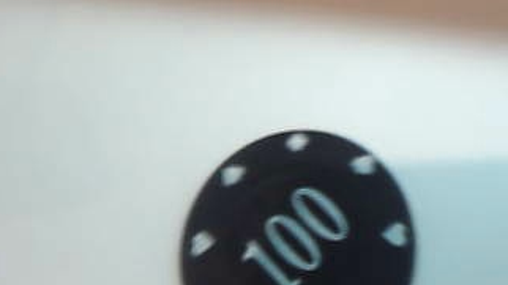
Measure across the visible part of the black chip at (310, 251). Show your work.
True span ≈ 3.8 cm
Opposite edges: (183, 235), (413, 265)
Apparent span = √((413 − 183)² + (265 − 235)²) = 232 px
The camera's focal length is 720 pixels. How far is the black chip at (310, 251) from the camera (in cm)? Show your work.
Distance from the camera = focal length × true span / apparent span = 720 × 3.8 / 232 = 11.8 cm
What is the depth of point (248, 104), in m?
0.128
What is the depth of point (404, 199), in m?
0.114
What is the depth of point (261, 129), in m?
0.125
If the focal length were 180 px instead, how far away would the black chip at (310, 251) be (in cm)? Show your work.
Distance from the camera = focal length × true span / apparent span = 180 × 3.8 / 232 = 2.9 cm
